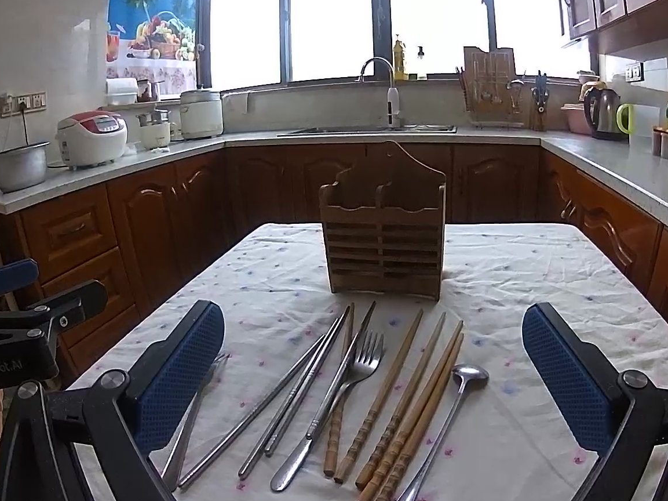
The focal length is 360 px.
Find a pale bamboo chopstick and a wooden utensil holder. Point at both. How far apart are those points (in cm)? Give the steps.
Pale bamboo chopstick: pixel (365, 472), depth: about 19.1 cm
Wooden utensil holder: pixel (382, 213), depth: about 40.9 cm
Offset across the image: about 17.0 cm
Depth offset = 40.9 - 19.1 = 21.8 cm
Total distance = sqrt(offset across the image^2 + depth offset^2) = sqrt(17.0^2 + 21.8^2) = 27.6 cm
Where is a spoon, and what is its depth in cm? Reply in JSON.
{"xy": [468, 376], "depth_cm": 27.8}
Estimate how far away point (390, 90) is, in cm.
178.8
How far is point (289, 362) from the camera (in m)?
0.316
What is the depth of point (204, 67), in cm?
227.8
